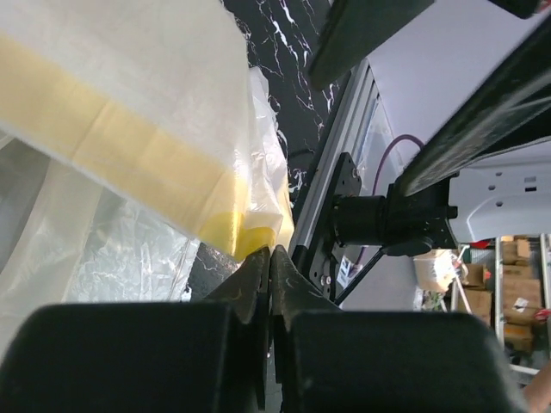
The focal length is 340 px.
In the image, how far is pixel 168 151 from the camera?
120 millimetres

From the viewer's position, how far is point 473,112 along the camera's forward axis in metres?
0.09

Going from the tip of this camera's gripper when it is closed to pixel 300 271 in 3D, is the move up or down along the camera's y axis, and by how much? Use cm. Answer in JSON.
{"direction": "down", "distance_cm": 5.1}

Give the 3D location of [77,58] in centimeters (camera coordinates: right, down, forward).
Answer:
(-6.8, -5.1, 11.3)

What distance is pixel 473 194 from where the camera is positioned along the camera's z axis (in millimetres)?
325

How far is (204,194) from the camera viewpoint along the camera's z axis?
0.12 metres

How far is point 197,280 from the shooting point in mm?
257

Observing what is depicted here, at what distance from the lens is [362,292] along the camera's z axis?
531mm

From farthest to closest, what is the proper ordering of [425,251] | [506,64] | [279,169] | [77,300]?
[425,251] > [77,300] > [279,169] > [506,64]

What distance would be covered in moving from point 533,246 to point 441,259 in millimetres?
3708

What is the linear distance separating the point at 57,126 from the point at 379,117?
0.59 metres

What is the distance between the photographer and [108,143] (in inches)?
4.60

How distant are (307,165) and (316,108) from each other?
7.9cm

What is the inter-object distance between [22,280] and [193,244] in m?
0.11

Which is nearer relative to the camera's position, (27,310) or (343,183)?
(27,310)

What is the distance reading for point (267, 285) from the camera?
0.327 feet

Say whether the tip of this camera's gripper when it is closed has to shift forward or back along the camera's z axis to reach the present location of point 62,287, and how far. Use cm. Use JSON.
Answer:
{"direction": "forward", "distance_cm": 3.0}

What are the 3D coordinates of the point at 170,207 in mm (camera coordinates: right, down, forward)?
(-38, -1, 121)

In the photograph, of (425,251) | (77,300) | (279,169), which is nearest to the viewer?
(279,169)

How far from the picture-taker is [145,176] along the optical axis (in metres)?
0.12

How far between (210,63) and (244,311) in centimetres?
9.3

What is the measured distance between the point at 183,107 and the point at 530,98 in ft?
0.36

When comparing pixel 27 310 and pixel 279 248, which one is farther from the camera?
pixel 27 310

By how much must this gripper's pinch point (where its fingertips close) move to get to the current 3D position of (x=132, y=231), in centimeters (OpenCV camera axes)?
(-9.1, -0.6, 6.5)

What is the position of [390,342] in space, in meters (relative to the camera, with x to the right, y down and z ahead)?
(0.011, 0.013, 0.032)

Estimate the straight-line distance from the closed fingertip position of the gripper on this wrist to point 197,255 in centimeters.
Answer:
12.5

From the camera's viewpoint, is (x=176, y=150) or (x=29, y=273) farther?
(x=29, y=273)
